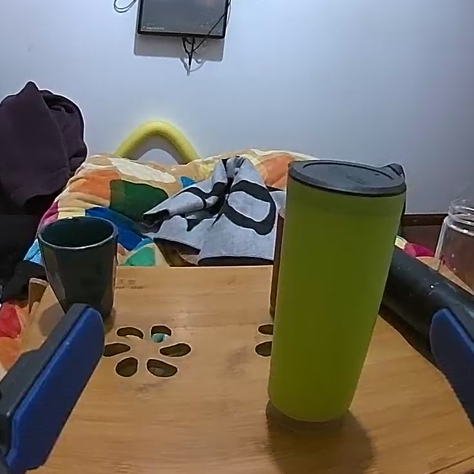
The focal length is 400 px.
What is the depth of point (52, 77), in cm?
165.6
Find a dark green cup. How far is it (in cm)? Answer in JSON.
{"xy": [80, 248], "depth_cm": 29.8}
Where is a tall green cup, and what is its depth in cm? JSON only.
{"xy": [345, 211], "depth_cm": 18.9}
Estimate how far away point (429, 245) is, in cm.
221.2
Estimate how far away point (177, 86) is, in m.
1.841
